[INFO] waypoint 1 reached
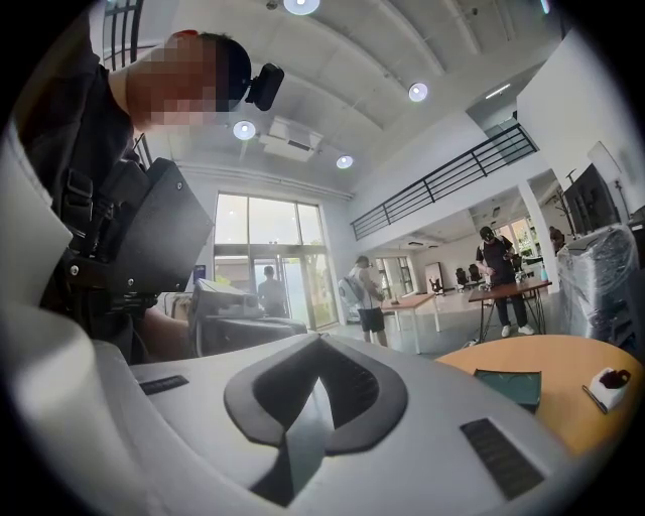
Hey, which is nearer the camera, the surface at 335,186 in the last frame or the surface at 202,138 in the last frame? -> the surface at 202,138 in the last frame
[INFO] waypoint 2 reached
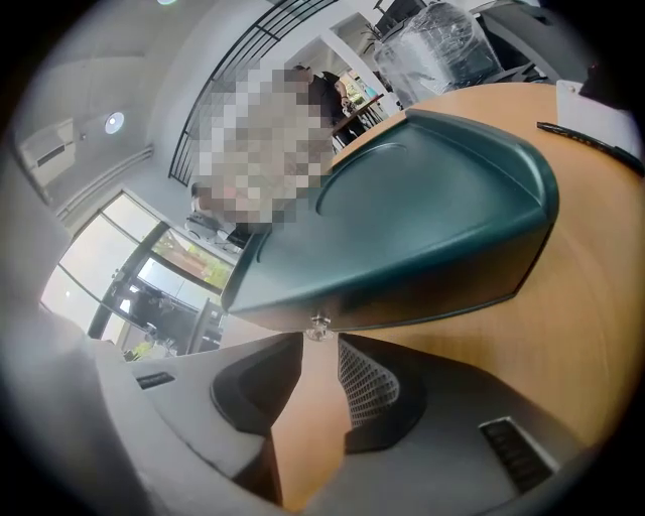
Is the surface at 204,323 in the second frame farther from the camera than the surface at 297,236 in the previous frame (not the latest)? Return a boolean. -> false
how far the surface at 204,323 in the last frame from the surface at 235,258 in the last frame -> 413 cm
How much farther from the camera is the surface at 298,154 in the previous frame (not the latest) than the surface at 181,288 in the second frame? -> 114 cm
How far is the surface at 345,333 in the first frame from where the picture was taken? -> 423 cm
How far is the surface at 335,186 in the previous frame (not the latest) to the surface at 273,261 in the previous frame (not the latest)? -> 398 cm
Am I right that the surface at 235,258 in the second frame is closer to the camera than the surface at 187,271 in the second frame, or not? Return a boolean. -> false
